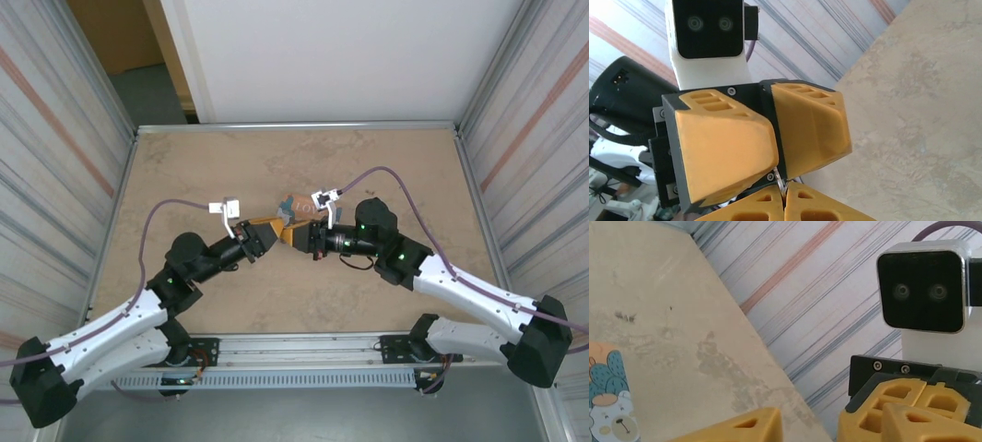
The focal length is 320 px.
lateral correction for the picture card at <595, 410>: left
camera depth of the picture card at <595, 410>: 27 cm
